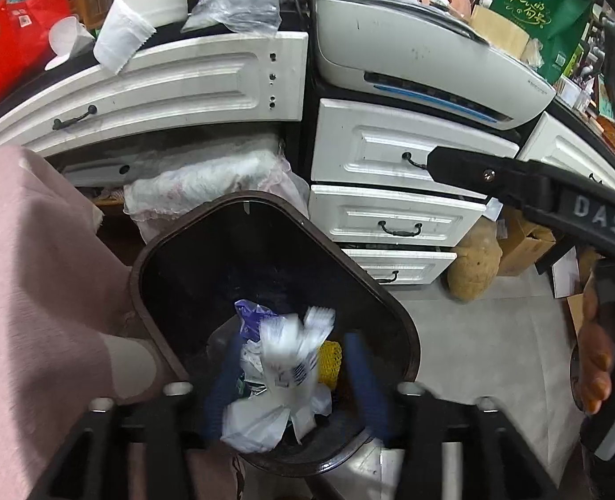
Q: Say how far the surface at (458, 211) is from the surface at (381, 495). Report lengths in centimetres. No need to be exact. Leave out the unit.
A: 77
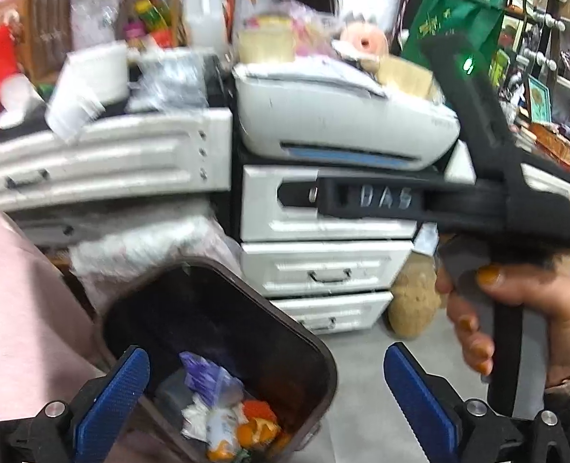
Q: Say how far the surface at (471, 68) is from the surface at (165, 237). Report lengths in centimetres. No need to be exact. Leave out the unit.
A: 54
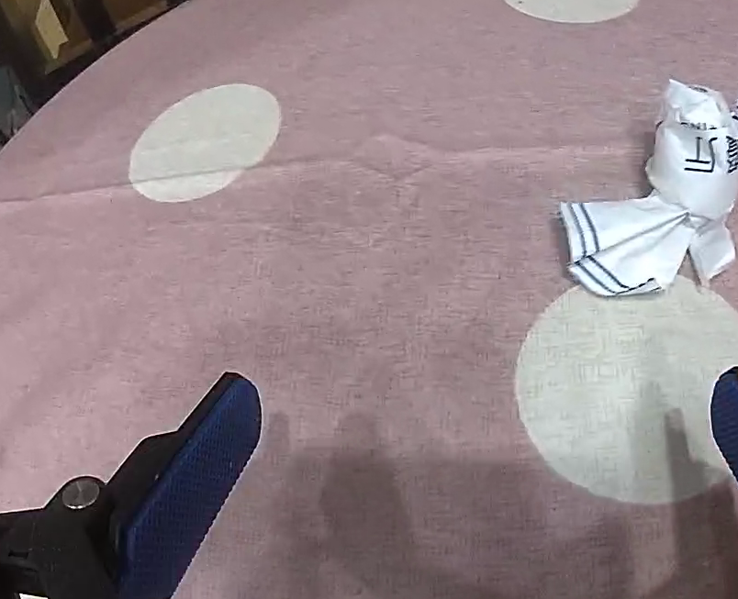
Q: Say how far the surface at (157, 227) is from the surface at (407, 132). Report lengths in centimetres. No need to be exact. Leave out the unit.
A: 10
